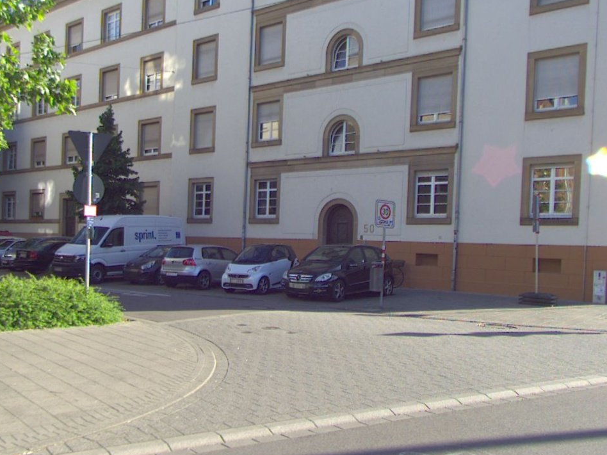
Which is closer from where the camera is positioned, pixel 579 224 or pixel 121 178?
pixel 579 224

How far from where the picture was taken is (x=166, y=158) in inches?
1220

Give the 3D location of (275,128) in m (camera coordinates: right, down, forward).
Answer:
(-1.36, -4.45, 29.95)

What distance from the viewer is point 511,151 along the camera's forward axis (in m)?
21.4

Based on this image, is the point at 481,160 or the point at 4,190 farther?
the point at 4,190

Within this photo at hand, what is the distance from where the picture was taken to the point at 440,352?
9.76 metres

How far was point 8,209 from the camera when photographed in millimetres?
40538

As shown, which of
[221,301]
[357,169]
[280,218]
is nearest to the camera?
[221,301]

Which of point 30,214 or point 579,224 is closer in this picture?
point 579,224

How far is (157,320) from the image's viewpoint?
11719mm

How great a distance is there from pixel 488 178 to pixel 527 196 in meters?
1.32

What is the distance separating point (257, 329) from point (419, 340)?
9.00ft

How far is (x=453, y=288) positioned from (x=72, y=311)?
14.4 m

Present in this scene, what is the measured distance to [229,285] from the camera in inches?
778

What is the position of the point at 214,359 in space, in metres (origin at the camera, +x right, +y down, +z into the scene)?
(-1.19, 1.70, 8.37)

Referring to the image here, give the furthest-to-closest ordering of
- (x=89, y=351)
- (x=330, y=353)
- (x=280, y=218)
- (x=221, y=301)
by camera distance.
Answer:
(x=280, y=218), (x=221, y=301), (x=330, y=353), (x=89, y=351)

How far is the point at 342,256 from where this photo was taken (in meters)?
18.7

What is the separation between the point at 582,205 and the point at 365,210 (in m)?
7.16

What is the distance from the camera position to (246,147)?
27612 millimetres

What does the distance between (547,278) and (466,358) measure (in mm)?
12346

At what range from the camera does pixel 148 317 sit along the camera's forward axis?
1201 cm

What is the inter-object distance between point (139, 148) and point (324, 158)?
11669 millimetres

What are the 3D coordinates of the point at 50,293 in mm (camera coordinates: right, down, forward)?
(-4462, 1115, 10720)
